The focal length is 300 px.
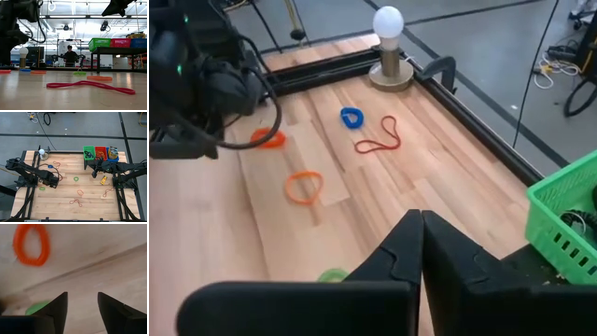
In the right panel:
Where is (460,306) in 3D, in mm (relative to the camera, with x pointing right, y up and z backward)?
(18, -29, -61)

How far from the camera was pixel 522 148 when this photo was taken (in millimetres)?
1668

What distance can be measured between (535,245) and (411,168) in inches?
10.78

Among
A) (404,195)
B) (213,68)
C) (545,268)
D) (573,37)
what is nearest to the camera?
(545,268)

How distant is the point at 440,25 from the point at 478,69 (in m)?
0.843

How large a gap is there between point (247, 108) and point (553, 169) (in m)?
1.613

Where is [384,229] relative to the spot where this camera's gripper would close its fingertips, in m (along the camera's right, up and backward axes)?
(-0.002, -0.065, -0.310)

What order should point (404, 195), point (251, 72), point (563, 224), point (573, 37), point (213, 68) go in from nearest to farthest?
point (563, 224), point (213, 68), point (251, 72), point (404, 195), point (573, 37)

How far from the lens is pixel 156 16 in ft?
0.939

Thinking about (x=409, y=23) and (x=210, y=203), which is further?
(x=409, y=23)

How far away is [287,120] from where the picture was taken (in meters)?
0.590

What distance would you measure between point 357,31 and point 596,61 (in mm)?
1937

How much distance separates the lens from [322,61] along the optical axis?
70.9 centimetres

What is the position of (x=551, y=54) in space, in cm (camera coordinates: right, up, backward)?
(145.4, 92.7, -234.9)

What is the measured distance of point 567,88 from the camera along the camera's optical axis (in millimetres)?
2061

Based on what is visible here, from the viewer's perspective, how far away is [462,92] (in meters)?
2.073

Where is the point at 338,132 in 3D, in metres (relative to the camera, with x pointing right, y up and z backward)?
(-0.062, 0.066, -0.561)

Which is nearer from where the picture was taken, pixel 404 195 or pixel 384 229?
pixel 384 229

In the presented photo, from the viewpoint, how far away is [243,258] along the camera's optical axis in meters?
0.398

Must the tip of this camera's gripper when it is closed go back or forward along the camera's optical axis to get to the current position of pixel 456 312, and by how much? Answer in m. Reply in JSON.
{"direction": "back", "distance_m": 0.045}

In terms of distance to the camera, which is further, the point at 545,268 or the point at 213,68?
the point at 213,68

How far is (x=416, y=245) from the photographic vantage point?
0.075 m

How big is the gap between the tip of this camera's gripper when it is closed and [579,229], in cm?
20.3

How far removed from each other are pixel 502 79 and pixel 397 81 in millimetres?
1853

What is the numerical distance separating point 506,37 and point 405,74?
2516mm

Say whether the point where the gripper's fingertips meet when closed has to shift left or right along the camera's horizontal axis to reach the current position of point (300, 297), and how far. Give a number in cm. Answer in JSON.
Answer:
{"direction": "left", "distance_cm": 2.7}

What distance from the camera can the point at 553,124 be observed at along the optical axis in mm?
1801
